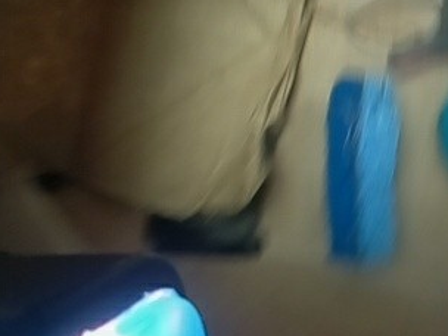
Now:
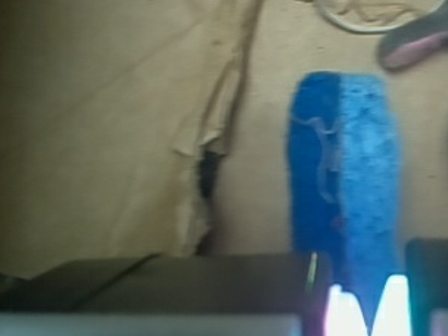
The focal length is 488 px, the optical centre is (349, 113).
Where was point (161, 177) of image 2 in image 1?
[241, 144]
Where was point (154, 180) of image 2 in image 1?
[236, 146]
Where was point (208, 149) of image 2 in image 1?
[272, 126]
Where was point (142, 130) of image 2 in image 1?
[229, 112]
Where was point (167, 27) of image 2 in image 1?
[246, 43]
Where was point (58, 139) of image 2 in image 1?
[174, 116]
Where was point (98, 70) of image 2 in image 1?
[200, 71]
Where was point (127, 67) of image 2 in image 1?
[220, 70]
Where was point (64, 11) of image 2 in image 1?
[178, 31]
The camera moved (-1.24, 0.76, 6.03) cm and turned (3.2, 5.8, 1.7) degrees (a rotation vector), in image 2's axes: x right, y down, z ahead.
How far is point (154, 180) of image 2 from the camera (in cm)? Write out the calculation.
In image 1: (236, 146)
Lens distortion: small
Corrected for the turn = (236, 146) rotated by (-3.2, -5.8, -1.7) degrees = (183, 179)
Disparity in x = 183 - 154 = 29 px
Pixels from centre = 183 - 349 = -166 px
Depth = (focal length * move right - pixels from centre * move ahead) / disparity = (488 * (-1.24) - (-166) * 6.03) / 29 = (-605.12 - (-1000.98)) / 29 = 395.86 / 29 = 13.7 cm
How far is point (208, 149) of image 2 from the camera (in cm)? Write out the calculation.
In image 1: (272, 126)
Lens distortion: small
Corrected for the turn = (272, 126) rotated by (-3.2, -5.8, -1.7) degrees = (221, 157)
Disparity in x = 221 - 208 = 13 px
Pixels from centre = 221 - 349 = -128 px
Depth = (focal length * move right - pixels from centre * move ahead) / disparity = (488 * (-1.24) - (-128) * 6.03) / 13 = (-605.12 - (-771.84)) / 13 = 166.72 / 13 = 12.8 cm
